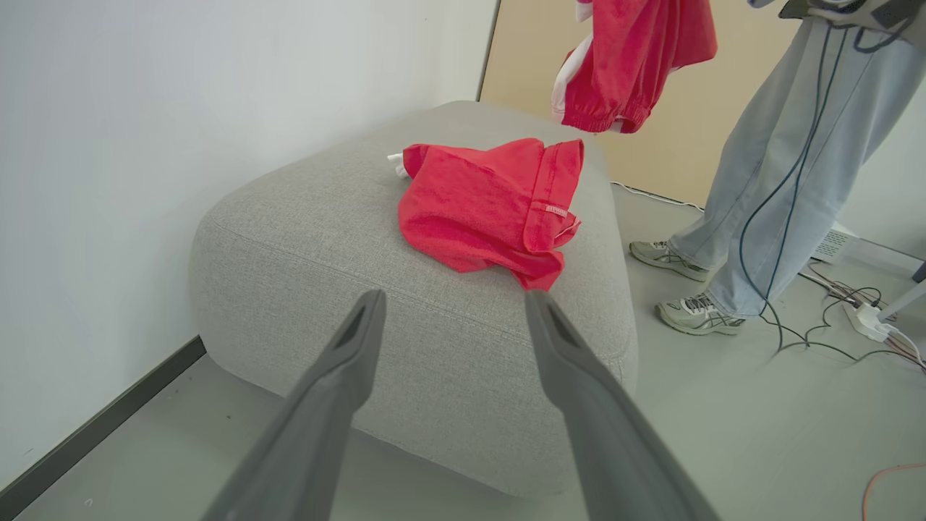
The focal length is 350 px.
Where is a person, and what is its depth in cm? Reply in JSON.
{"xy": [780, 145], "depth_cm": 75.8}
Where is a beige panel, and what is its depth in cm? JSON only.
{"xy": [673, 145], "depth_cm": 156.8}
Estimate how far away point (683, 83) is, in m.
1.44
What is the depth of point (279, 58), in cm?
53.8
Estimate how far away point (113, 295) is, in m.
0.42
